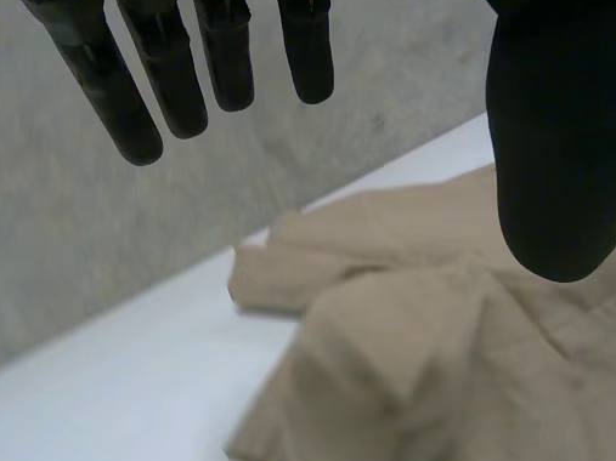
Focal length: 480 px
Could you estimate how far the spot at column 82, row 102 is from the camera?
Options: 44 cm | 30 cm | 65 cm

65 cm

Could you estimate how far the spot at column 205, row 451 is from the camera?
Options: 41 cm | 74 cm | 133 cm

41 cm

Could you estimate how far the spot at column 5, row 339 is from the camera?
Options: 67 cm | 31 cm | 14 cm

67 cm

